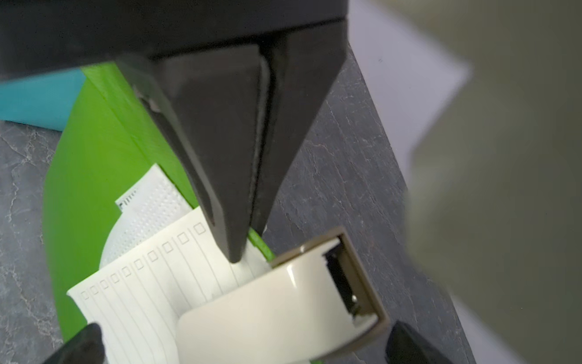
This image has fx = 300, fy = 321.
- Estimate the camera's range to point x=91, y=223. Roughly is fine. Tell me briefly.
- Depth: 13 cm.
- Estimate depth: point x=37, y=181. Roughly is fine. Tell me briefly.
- About 25 cm.
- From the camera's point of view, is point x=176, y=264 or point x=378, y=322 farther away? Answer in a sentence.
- That would be point x=176, y=264.
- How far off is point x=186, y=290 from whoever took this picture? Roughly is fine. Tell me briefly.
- Roughly 11 cm from the viewpoint.
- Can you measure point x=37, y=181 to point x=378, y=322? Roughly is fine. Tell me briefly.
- About 32 cm.
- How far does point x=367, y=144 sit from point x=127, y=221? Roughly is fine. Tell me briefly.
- ~43 cm
